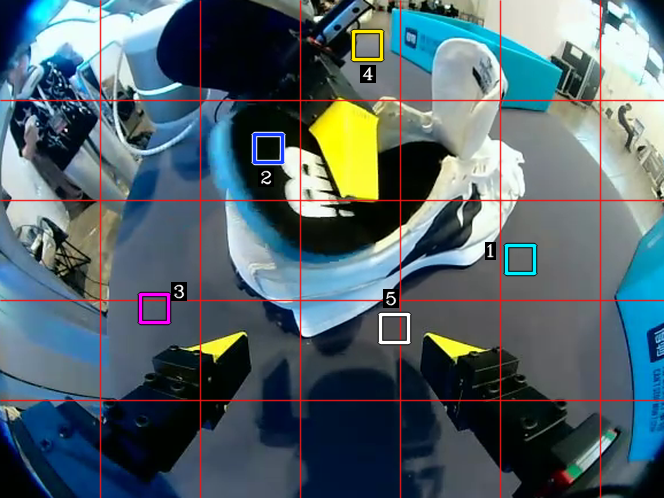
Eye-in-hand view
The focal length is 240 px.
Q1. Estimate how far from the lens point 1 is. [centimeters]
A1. 19.4 centimetres

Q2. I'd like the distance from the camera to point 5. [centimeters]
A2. 17.9 centimetres

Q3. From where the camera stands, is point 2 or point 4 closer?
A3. point 2

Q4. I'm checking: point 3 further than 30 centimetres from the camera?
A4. no

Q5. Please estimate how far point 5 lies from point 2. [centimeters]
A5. 15.8 centimetres

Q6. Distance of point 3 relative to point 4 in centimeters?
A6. 81.5 centimetres

